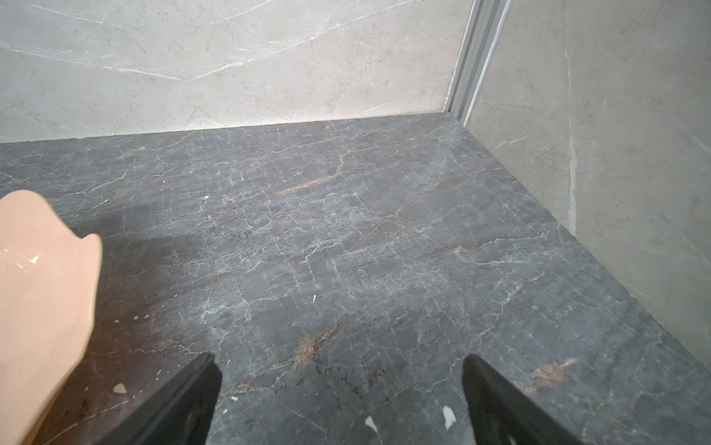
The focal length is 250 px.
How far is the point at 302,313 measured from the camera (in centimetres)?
19.5

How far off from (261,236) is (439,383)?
0.19 m

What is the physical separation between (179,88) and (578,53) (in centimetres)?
49.7

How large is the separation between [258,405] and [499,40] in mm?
467

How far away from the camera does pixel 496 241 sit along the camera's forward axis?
0.24m

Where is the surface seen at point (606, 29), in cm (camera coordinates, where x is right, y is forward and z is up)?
(24.6, 23.5, 16.8)

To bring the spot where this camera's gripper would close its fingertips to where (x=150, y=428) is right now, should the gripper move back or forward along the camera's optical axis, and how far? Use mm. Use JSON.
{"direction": "back", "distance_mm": 33}

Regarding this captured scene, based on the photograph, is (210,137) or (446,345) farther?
(210,137)

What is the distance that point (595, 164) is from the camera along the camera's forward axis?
249mm

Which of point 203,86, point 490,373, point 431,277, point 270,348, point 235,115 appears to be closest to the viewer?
point 490,373

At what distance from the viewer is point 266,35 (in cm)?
34.5

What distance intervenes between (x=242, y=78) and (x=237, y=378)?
366 mm

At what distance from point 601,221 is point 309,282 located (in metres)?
0.29

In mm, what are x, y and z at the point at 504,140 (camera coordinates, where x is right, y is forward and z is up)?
(220, 344, 103)

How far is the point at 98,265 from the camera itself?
0.14 meters

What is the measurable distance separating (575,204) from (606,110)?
0.285 ft

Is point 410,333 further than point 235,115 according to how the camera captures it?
No

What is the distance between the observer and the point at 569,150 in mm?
270

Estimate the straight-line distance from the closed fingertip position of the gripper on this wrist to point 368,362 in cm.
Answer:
8.9

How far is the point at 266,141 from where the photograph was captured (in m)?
0.38

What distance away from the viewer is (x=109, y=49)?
1.080 ft

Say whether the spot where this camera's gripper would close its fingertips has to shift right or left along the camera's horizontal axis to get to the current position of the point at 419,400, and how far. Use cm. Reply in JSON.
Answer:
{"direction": "right", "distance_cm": 4.8}

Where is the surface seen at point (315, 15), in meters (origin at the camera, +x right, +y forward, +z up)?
(-0.040, 0.343, 0.264)

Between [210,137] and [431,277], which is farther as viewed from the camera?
[210,137]

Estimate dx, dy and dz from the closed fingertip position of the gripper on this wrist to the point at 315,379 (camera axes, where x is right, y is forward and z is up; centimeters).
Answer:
(-1.8, 7.0, -4.8)

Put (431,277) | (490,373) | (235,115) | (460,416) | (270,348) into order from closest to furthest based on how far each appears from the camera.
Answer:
(490,373) → (460,416) → (270,348) → (431,277) → (235,115)

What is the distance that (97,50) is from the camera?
0.33 metres
